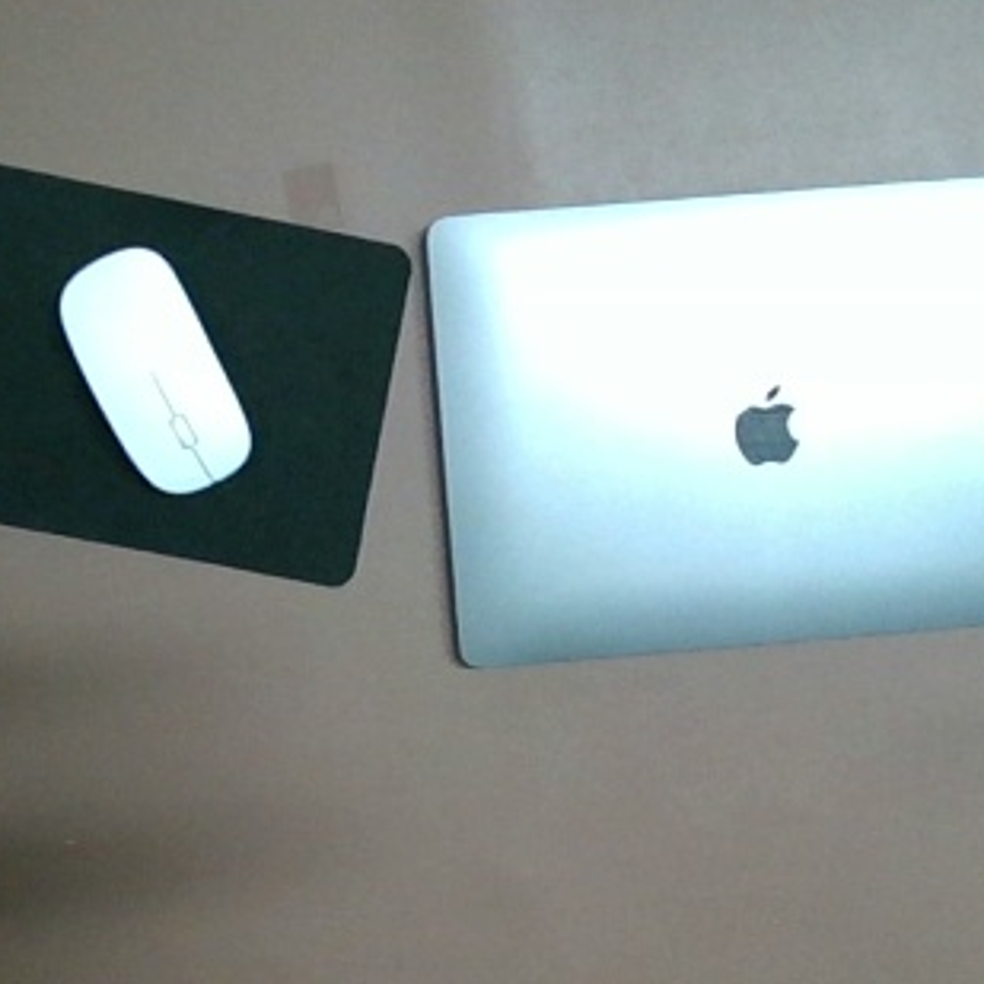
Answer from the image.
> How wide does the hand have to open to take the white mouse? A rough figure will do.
Around 6 centimetres, I'd say.
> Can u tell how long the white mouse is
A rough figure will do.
close to 11 centimetres
